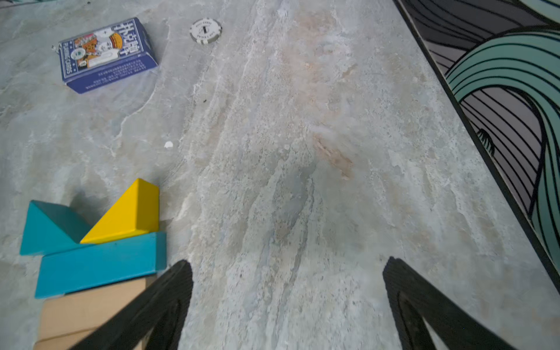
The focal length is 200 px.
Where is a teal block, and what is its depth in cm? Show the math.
Pixel: (96, 265)
Edges: (95, 244), (104, 284)
Span in pixels = √((104 - 95)² + (284 - 244)²) = 41 px
Actual span ≈ 3.0 cm
Distance from the camera = focal length × actual span / span in pixels = 200 × 3.0 / 41 = 14.6 cm
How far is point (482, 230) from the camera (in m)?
0.189
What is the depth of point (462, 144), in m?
0.225
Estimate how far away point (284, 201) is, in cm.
19.1
